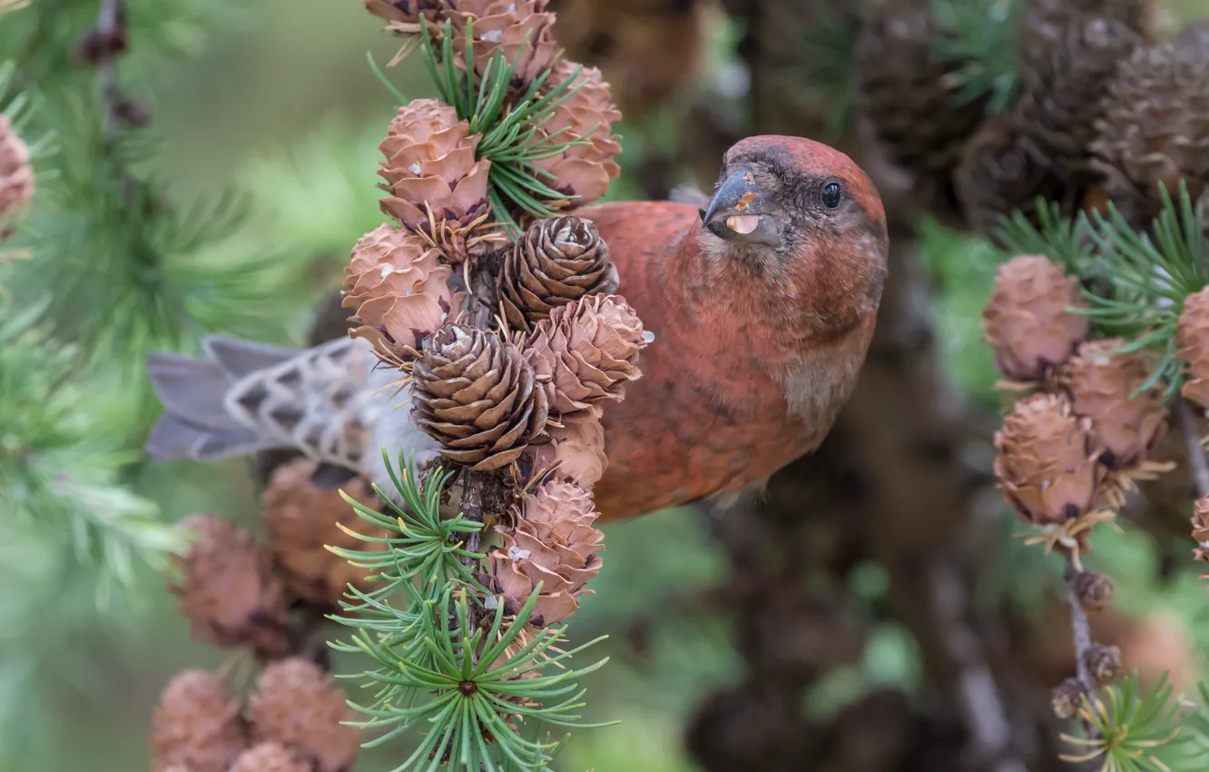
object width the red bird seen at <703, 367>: 5.5 cm.
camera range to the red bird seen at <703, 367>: 30.8 cm.
